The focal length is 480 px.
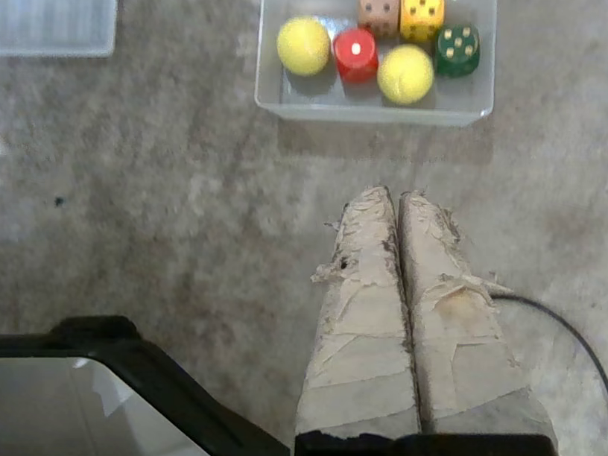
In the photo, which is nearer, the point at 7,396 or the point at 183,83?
the point at 7,396

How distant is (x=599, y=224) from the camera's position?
554 millimetres

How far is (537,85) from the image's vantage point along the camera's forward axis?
1.888 feet

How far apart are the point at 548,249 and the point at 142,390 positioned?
47.3cm

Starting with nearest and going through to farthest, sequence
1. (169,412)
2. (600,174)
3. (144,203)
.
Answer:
(169,412)
(600,174)
(144,203)

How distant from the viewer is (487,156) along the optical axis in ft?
1.900

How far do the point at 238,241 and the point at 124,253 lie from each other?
15.0cm

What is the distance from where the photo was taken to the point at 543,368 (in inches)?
21.79

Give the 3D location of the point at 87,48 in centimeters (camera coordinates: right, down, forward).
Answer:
(-28.7, -24.0, 67.0)

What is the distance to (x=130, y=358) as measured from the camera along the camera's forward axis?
0.395 meters

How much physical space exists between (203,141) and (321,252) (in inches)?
8.30

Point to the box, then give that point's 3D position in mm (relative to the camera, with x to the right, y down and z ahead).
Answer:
[376, 114], at (85, -132, 553)

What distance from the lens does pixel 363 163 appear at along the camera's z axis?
60.3 cm

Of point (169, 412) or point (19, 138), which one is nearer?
point (169, 412)

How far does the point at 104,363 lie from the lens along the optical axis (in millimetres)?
373

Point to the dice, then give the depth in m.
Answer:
[421,10], 0.552 m

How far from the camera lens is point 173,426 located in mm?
369

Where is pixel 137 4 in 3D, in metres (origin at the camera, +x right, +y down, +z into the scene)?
(-0.221, -0.299, 0.665)

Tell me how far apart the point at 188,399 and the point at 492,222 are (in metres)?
0.397
